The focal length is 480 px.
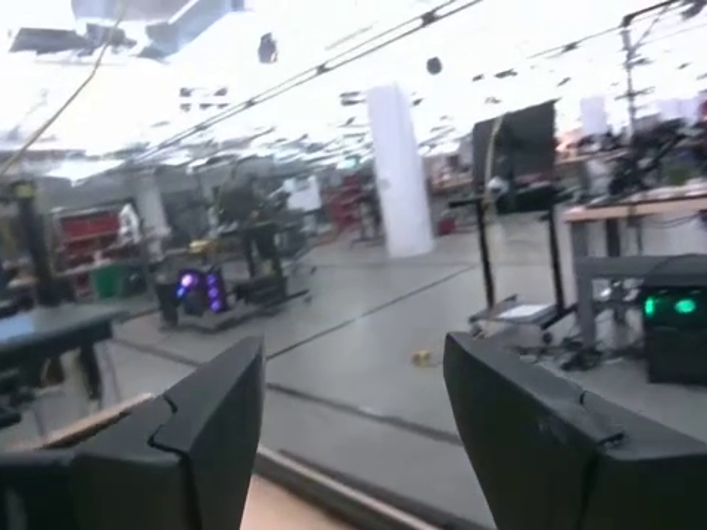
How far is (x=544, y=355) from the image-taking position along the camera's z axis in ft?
9.277

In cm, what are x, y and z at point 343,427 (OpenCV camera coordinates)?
(-5.1, 78.8, 231.1)

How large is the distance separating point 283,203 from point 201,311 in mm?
1435

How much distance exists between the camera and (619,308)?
8.993 ft

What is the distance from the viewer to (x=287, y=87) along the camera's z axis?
4.946 meters

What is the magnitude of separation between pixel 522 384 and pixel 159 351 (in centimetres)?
426.9

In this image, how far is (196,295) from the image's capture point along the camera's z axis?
4.467 m

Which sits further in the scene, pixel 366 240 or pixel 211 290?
pixel 366 240

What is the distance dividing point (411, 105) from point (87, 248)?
360.6cm

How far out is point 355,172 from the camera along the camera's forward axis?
209.08 inches

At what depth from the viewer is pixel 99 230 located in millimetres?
4613

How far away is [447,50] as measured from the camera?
4667 mm

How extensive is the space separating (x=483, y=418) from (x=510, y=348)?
306.7cm

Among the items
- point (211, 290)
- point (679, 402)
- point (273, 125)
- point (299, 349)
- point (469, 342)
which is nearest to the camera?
point (469, 342)

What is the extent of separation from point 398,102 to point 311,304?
2.242 metres

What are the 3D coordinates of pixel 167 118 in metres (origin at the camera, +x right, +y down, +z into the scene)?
(-1.903, -1.496, 4.712)

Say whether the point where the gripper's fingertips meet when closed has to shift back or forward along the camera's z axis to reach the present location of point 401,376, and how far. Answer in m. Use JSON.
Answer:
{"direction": "forward", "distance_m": 2.698}

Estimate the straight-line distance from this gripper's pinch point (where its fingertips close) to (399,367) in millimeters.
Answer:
2902

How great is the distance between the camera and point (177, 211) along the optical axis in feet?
15.973

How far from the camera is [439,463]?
1935 mm

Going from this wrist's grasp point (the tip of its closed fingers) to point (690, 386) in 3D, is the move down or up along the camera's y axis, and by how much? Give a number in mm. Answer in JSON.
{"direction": "down", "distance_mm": 527}

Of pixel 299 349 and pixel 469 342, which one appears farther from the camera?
pixel 299 349

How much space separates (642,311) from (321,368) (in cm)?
177.9

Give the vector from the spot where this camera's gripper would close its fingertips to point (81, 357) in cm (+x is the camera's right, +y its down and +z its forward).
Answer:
(-78.2, 24.6, 119.0)

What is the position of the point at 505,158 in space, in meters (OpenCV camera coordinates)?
(0.946, -0.669, 3.090)

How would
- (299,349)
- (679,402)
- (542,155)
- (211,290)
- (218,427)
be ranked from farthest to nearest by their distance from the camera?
1. (211,290)
2. (299,349)
3. (542,155)
4. (679,402)
5. (218,427)
